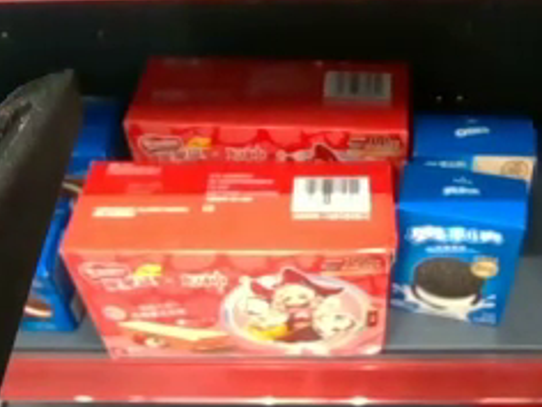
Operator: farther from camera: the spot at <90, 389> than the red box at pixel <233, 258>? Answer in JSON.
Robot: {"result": true}
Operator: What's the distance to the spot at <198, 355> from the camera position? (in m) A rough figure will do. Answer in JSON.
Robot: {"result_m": 0.65}
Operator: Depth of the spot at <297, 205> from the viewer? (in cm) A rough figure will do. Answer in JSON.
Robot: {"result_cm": 56}
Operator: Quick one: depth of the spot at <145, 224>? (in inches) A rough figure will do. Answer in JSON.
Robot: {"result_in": 22}
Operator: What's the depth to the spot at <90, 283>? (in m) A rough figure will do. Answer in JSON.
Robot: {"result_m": 0.58}
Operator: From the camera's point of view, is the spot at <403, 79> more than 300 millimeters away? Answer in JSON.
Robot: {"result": true}
